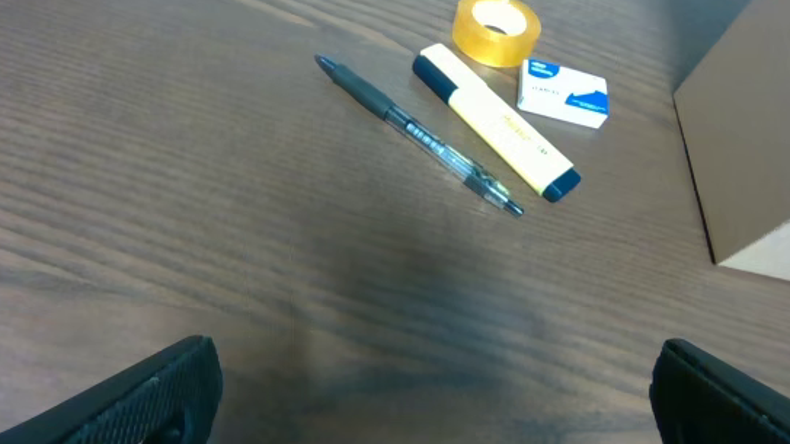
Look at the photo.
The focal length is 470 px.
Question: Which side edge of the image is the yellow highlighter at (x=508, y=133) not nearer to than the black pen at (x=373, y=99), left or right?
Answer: left

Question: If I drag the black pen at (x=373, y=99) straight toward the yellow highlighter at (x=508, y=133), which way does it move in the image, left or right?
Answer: right

